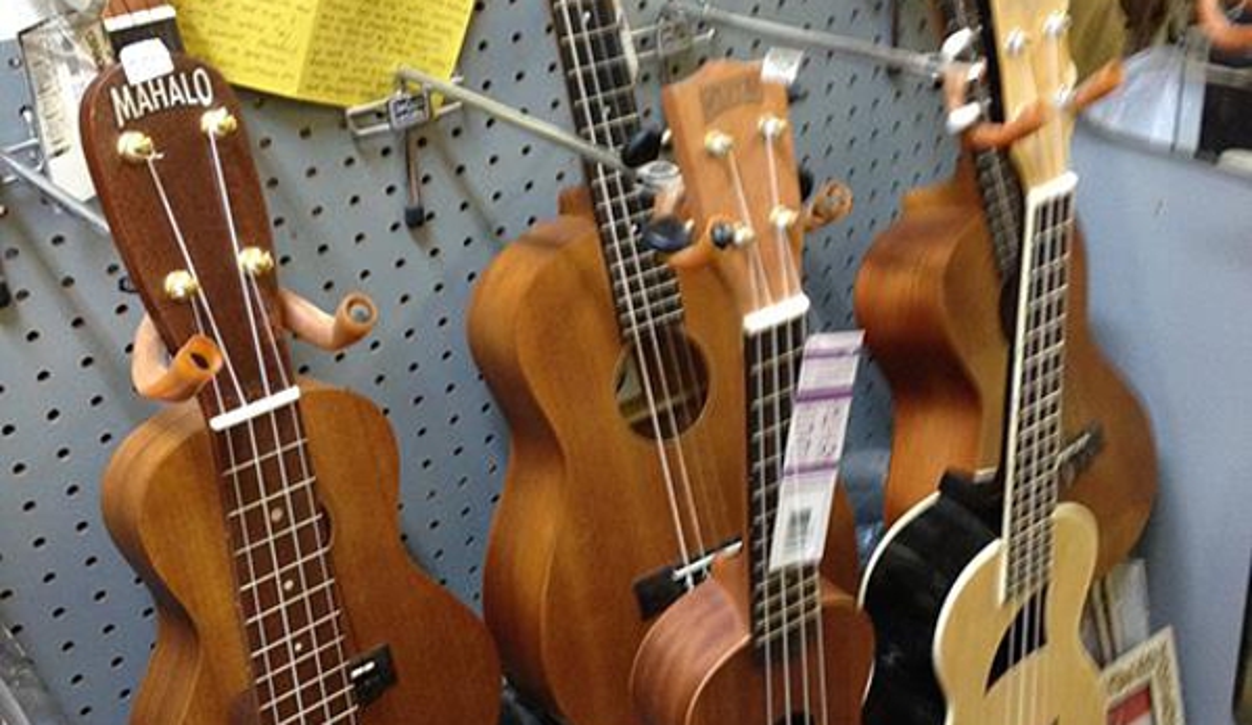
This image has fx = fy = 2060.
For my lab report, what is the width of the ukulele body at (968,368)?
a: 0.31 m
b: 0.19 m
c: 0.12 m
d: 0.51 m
b
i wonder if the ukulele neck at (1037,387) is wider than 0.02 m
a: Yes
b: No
a
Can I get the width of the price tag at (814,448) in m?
0.03 m
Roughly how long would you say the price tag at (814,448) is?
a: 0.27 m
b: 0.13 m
b
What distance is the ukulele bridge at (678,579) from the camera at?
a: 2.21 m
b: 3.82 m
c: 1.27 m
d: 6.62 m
c
